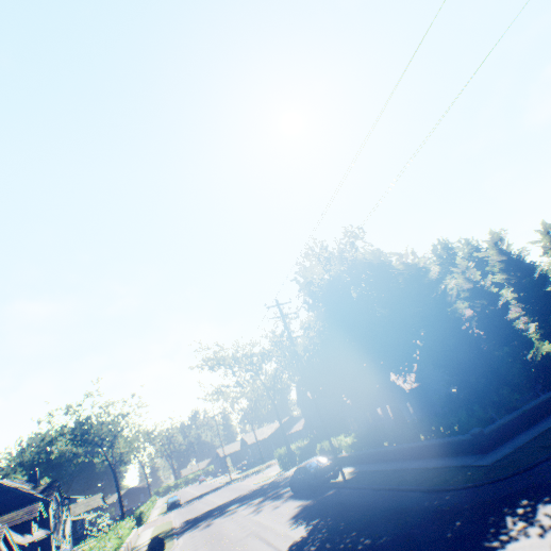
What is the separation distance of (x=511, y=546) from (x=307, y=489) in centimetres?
1797

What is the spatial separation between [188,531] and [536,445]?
24.9 metres

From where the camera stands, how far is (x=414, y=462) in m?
17.2

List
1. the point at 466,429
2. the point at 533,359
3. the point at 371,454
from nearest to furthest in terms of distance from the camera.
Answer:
the point at 466,429
the point at 533,359
the point at 371,454

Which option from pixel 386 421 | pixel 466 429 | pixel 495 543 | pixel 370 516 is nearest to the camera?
pixel 495 543

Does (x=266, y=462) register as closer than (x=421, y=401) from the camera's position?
No

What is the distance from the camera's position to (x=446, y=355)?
17.2 m

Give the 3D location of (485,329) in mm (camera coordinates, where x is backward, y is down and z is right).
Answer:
(-19311, 3205, 12369)

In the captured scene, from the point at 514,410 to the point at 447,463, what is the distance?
4230 mm

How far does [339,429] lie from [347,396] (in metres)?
25.6

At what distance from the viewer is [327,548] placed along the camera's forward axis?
11107 millimetres

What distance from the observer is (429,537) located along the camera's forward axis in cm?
879

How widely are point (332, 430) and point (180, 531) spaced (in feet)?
75.7

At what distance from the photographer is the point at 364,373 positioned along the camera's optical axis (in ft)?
65.2

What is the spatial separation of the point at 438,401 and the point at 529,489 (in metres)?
8.87

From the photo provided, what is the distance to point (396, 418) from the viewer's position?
75.3 feet

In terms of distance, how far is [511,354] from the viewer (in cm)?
1821

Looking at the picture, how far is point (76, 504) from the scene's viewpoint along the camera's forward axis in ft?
237

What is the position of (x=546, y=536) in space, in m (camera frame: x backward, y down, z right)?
(-6.70, 5.42, 5.61)

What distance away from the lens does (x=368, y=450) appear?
22097 millimetres

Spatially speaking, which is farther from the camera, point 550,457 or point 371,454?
point 371,454

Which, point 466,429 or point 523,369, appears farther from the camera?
point 523,369

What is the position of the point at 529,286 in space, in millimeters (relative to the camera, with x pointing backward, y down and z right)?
(-21226, 783, 16501)
